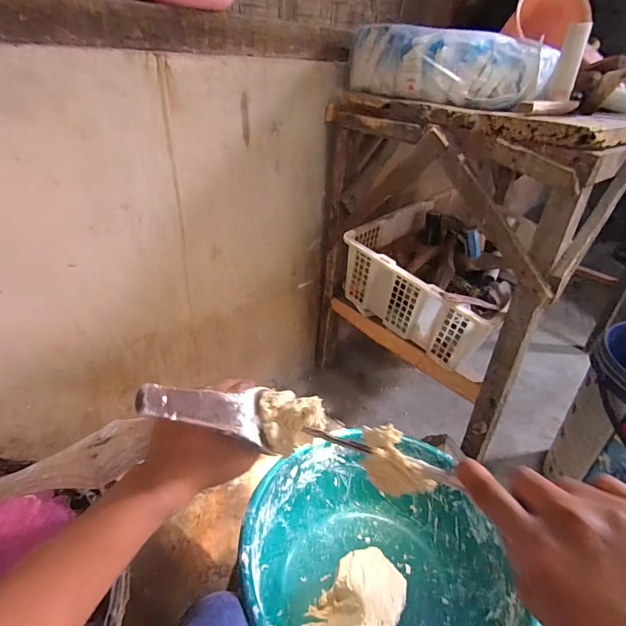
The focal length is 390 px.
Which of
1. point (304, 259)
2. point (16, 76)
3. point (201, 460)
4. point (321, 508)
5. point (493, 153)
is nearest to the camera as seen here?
point (201, 460)

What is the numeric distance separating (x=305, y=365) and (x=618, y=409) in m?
0.731

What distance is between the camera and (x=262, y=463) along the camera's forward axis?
914mm

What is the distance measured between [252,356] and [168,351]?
234mm

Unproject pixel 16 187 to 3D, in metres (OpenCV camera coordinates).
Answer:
(-0.409, -0.173, 0.546)

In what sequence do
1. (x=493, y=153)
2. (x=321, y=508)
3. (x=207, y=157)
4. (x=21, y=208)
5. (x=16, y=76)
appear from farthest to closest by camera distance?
1. (x=321, y=508)
2. (x=207, y=157)
3. (x=493, y=153)
4. (x=21, y=208)
5. (x=16, y=76)

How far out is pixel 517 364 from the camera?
2.364ft

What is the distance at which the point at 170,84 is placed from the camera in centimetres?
62.5

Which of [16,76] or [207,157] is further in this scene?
[207,157]

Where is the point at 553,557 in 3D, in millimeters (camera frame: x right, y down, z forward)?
(124, 126, 201)

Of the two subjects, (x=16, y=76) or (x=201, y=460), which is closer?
(x=201, y=460)

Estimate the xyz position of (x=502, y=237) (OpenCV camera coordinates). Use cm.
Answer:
(31.0, -12.3, 64.8)

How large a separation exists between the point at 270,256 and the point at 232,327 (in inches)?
7.39

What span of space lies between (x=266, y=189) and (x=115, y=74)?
0.336 meters

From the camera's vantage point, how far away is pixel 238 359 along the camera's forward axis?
974 millimetres

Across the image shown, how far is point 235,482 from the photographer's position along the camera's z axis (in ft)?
2.861

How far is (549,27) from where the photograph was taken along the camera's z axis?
2.609 feet

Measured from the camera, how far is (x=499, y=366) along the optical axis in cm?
73.5

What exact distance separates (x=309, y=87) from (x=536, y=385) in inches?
42.80

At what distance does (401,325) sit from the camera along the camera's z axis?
0.863m

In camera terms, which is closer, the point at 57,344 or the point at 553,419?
the point at 57,344

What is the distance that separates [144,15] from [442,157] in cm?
51.2

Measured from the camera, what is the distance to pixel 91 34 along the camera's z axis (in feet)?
1.804
